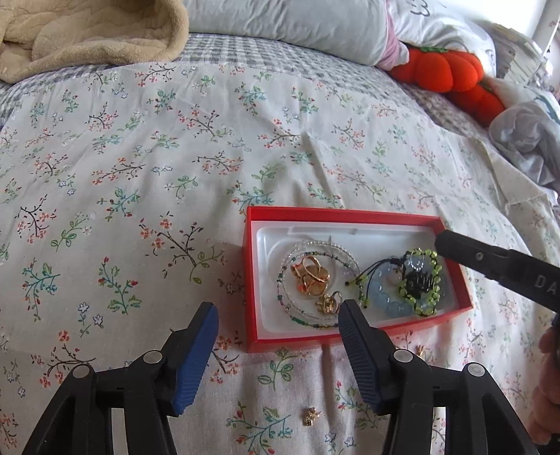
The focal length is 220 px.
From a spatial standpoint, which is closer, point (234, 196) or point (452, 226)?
point (234, 196)

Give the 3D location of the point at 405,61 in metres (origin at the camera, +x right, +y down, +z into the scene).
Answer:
(0.371, -0.517, 0.567)

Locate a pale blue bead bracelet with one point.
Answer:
(392, 301)

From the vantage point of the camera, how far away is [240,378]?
162mm

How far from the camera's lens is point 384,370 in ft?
0.23

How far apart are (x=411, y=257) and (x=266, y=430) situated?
0.17m

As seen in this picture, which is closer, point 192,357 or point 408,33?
point 192,357

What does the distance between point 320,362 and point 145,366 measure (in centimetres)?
14.9

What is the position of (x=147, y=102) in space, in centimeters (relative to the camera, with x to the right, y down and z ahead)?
(-19.7, -19.6, 30.7)

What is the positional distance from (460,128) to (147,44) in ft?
2.29

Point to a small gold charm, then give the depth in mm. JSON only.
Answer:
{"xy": [310, 417], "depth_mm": 155}

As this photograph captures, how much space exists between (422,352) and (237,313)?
17.1 centimetres

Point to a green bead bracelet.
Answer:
(436,279)

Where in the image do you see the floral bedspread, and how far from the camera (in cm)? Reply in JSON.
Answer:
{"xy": [175, 147], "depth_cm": 28.5}

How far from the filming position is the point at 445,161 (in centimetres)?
40.5

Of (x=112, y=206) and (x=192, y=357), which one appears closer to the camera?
(x=192, y=357)

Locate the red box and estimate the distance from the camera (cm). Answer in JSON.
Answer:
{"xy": [250, 280], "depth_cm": 15.2}

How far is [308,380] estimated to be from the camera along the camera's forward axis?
172 millimetres

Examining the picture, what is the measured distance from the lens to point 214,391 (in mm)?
151

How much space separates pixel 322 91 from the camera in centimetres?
36.6

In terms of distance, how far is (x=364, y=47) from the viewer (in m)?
0.50

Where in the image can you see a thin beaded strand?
[288,305]

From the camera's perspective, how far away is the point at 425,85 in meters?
0.59
